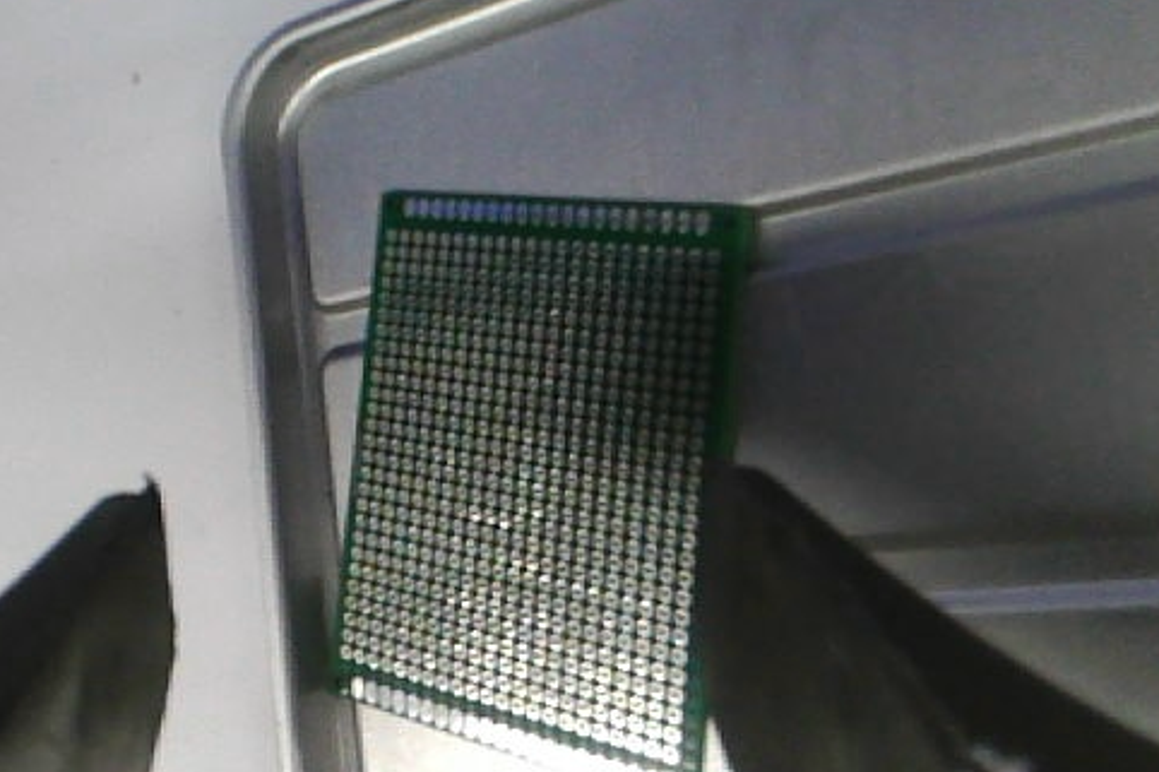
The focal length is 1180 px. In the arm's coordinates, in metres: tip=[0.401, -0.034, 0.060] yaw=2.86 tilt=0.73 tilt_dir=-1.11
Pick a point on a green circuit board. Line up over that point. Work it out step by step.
Green circuit board: pixel (547, 410)
Going straight down, the gripper lands at: (647, 526)
Offset right in the picture ≈ -0.014 m
Offset up in the picture ≈ 0.017 m
Picture right, in the arm's axes = (cos(yaw), sin(yaw)) = (cos(2.86), sin(2.86)) = (-0.961, 0.278)
Picture up, in the arm's axes = (-sin(yaw), cos(yaw)) = (-0.278, -0.961)
Move = offset right × picture right + offset up × picture up = -0.014 × (-0.961, 0.278) + 0.017 × (-0.278, -0.961) = (0.009, -0.020) m
New position = tip + move = (0.401, -0.034) + (0.009, -0.020) = (0.410, -0.054) m
Distance to move = √(0.009² + (-0.020)²) = 0.022 m
Lined up already (within 0.02 m)? 0.022 ≥ 0.02, so no
